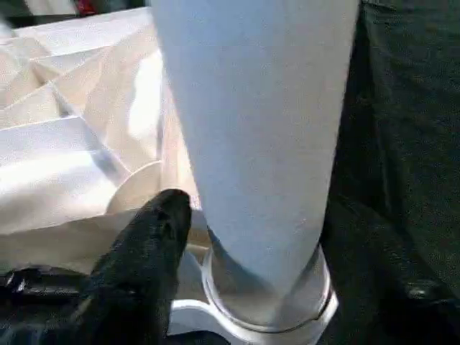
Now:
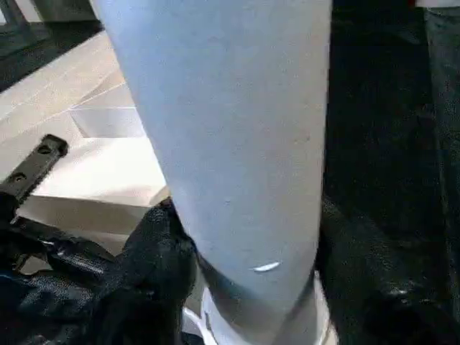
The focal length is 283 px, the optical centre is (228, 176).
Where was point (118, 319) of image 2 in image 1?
on the gripper
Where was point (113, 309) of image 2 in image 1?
on the gripper
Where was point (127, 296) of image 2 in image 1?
on the gripper
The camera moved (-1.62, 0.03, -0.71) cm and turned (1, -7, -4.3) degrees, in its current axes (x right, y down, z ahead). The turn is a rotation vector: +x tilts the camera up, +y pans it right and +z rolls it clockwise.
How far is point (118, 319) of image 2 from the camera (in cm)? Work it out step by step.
In image 1: it moves with the camera, so can't triangulate
Estimated depth ≈ 5.7 cm
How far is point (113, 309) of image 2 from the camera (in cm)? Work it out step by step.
In image 1: it moves with the camera, so can't triangulate
Estimated depth ≈ 5.9 cm
